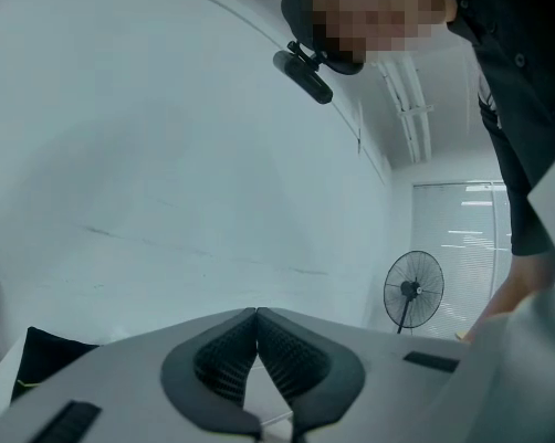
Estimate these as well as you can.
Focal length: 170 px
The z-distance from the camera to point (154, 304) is 33.8 cm.
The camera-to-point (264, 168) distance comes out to 60.2 cm.
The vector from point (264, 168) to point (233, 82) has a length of 35.5 cm.
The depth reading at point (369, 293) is 153.2 cm.
